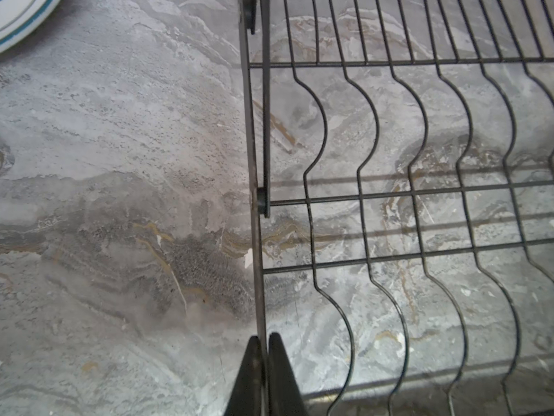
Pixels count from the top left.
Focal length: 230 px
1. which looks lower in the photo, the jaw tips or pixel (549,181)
the jaw tips
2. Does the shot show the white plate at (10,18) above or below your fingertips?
above
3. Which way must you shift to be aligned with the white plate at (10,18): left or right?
left
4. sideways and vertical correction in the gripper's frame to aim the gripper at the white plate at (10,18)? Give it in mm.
188 millimeters left; 133 millimeters up
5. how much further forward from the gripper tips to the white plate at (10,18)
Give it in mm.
158 millimeters
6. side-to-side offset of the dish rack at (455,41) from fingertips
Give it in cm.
16.9 centimeters right
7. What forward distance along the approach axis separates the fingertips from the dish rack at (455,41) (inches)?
7.1 inches
